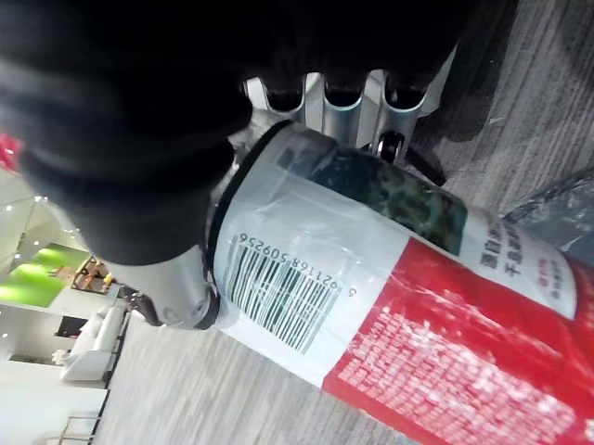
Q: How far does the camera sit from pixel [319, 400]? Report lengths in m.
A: Roughly 0.567 m.
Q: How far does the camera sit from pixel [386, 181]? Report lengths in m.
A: Roughly 0.093 m.
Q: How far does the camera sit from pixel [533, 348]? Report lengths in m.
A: Roughly 0.072 m.
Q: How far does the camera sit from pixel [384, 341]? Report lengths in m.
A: Roughly 0.079 m.
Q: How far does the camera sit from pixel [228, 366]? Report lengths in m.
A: Roughly 0.995 m.
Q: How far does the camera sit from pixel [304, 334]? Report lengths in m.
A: Roughly 0.084 m.
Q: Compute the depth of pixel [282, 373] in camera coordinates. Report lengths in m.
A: Roughly 0.705 m.
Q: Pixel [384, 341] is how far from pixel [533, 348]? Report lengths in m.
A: Roughly 0.037 m.
